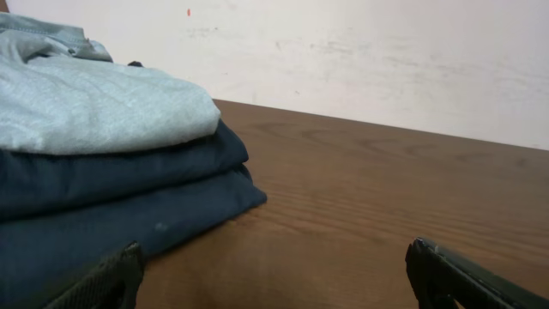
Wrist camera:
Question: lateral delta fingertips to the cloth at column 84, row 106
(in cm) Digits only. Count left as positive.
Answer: 13.3

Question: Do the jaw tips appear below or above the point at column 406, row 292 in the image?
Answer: above

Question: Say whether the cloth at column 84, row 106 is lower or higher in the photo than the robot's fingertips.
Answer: higher

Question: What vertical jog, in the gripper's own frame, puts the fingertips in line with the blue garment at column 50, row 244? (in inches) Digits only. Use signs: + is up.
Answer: -2.5

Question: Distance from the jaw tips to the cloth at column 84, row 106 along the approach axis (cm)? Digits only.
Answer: 11.5

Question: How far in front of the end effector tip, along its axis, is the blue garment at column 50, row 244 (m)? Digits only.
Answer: 0.069

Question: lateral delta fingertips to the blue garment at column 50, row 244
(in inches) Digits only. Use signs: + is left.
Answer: 6.0

